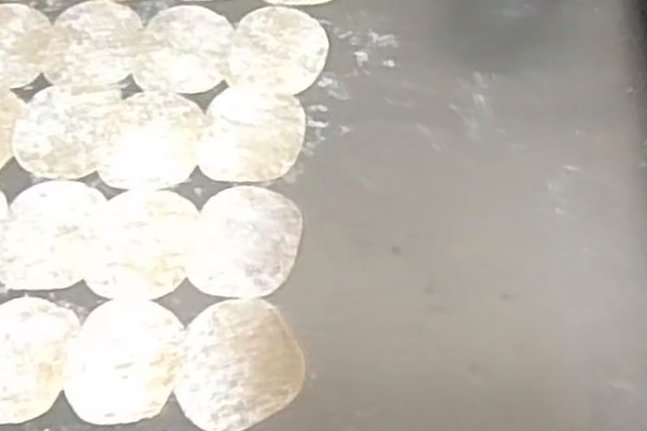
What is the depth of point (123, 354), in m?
0.52
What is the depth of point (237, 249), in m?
0.56
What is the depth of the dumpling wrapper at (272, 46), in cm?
63.8
